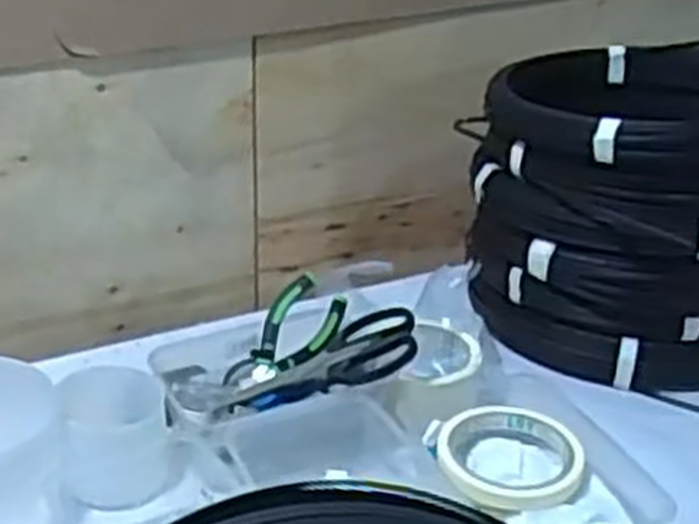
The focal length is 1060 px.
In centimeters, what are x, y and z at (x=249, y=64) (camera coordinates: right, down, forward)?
(-10.1, -19.9, 106.1)

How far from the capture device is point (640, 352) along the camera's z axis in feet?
3.003

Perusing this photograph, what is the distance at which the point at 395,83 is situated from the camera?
115.1 cm

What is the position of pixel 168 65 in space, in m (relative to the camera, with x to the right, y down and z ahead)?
(-0.176, -0.191, 1.017)

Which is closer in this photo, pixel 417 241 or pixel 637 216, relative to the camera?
pixel 637 216

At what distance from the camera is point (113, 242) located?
42.11 inches

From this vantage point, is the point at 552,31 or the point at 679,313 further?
the point at 552,31

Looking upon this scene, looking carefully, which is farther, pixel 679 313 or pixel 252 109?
pixel 252 109

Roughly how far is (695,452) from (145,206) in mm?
552

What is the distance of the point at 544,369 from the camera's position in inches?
36.54

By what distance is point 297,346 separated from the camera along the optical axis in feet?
2.823

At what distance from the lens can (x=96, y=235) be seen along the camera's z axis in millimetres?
1057

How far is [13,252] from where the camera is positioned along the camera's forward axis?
1018 mm

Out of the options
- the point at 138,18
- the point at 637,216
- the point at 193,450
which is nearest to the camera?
the point at 193,450

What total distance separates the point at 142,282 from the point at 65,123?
20.1 centimetres

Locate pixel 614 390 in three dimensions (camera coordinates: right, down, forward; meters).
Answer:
(0.214, 0.105, 0.920)

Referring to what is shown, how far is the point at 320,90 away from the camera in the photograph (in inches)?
43.82

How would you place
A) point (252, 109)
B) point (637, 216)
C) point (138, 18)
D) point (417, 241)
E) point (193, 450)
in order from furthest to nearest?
point (417, 241) > point (252, 109) > point (138, 18) > point (637, 216) > point (193, 450)

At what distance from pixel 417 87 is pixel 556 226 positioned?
0.318 metres

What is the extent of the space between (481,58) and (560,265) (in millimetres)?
351

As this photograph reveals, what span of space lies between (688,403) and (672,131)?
8.95 inches

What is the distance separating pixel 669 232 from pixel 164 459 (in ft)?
1.380

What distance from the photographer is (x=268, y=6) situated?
104.6cm
